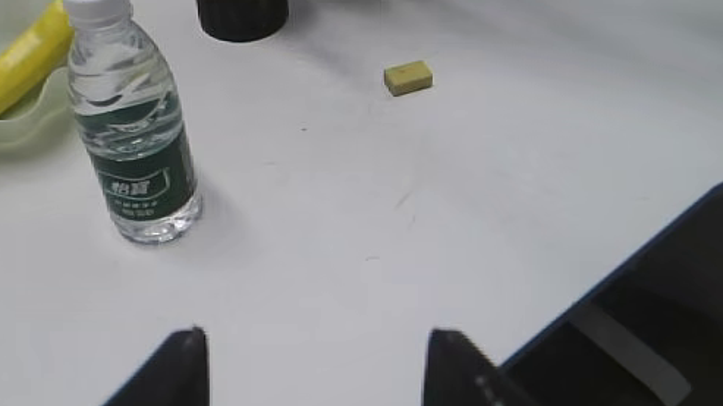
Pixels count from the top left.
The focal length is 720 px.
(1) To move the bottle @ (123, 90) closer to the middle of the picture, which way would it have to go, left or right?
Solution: Right.
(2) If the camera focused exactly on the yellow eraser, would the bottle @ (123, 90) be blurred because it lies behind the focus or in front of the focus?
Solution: In front of the focus.
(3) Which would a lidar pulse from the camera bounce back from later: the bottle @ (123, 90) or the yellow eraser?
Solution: The yellow eraser.
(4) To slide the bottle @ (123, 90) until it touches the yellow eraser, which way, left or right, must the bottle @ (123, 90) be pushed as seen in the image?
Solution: Right.
